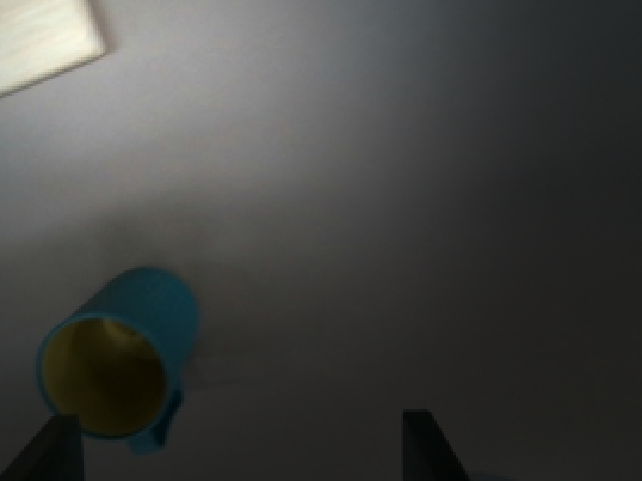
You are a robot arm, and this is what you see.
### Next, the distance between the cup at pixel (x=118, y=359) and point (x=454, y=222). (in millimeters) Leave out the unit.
252

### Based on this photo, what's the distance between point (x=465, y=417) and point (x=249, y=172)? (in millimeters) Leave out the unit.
242

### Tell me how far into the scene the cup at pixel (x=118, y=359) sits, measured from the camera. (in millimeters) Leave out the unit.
377

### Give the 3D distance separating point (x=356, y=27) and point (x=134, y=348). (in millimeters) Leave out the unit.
269

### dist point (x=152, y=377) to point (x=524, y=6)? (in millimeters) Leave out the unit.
345

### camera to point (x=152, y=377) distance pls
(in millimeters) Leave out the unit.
371

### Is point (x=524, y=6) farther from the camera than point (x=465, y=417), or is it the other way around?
point (x=465, y=417)

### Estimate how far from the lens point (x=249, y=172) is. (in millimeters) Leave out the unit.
371

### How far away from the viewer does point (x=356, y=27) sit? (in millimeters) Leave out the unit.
349

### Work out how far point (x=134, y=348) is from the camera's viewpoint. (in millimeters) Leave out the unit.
386

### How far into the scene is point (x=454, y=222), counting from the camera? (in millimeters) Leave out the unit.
382

